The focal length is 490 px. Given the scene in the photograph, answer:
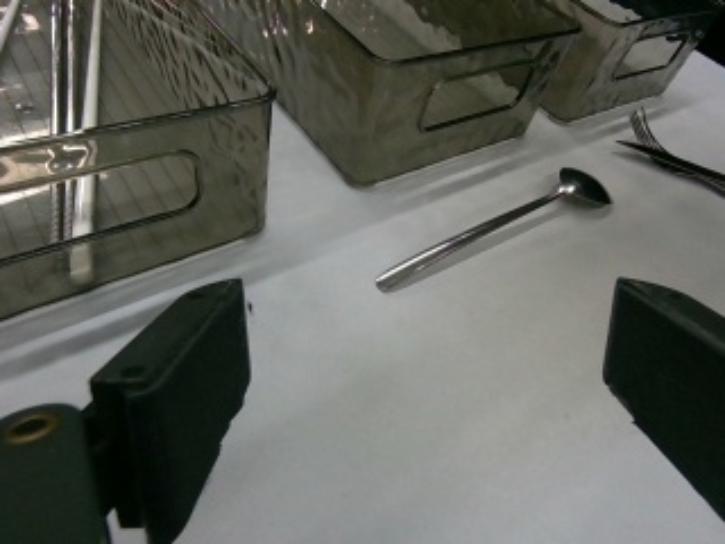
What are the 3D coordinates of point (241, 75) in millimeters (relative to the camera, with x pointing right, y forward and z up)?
(-50, 208, 82)

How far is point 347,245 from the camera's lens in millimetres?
249

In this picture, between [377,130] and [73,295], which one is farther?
[377,130]

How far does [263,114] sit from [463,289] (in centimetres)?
12.4

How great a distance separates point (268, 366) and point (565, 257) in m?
0.173

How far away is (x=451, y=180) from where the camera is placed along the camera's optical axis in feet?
0.970

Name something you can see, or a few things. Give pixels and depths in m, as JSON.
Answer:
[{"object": "metal spoon", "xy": [492, 225], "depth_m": 0.265}, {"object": "fork", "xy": [644, 132], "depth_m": 0.364}, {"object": "rods", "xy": [80, 103], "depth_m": 0.276}]

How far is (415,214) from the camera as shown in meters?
0.271

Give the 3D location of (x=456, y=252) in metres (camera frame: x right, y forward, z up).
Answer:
(0.050, 0.258, 0.010)

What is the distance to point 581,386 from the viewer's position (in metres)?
0.218

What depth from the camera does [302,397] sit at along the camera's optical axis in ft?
0.640

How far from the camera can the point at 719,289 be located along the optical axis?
0.274 m

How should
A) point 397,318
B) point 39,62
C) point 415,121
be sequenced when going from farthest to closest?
point 39,62, point 415,121, point 397,318

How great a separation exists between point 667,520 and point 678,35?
0.344 m

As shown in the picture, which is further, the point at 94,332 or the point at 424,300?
the point at 424,300

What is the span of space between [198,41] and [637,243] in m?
0.265

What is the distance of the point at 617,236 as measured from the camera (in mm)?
288

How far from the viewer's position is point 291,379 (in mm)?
199
